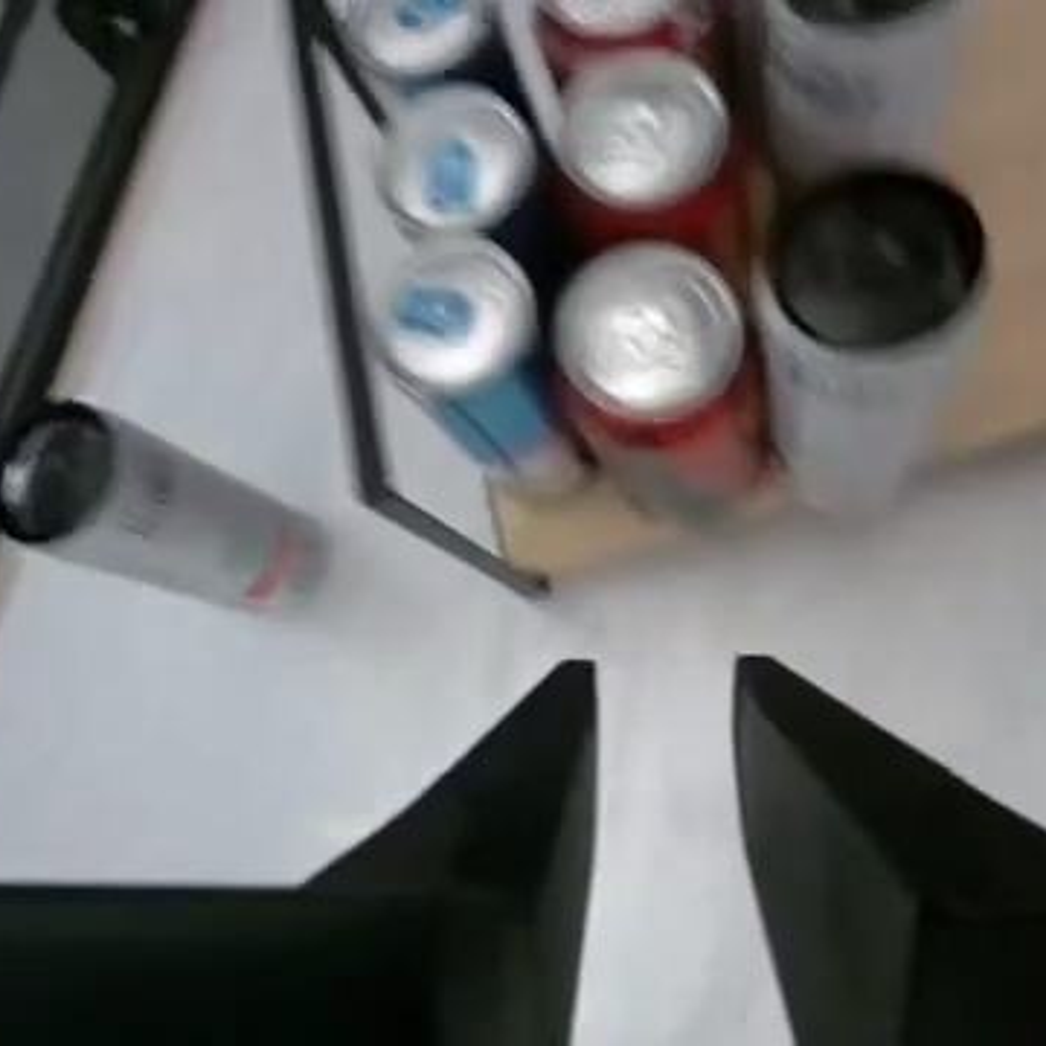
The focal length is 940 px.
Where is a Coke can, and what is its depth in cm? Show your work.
Pixel: (649, 149)
Edges: (565, 168), (742, 168)
Apparent size = 742 − 565 = 177 px
Actual size ≈ 5.6 cm
Distance from the camera = focal length × actual size / apparent size = 940 × 5.6 / 177 = 29.7 cm
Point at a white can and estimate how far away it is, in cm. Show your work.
Pixel: (861, 53)
Edges: (765, 91), (951, 91)
Apparent size = 951 − 765 = 186 px
Actual size ≈ 5.5 cm
Distance from the camera = focal length × actual size / apparent size = 940 × 5.5 / 186 = 27.8 cm
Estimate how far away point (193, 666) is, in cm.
47.1
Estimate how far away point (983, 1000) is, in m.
0.052
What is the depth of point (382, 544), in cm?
46.5
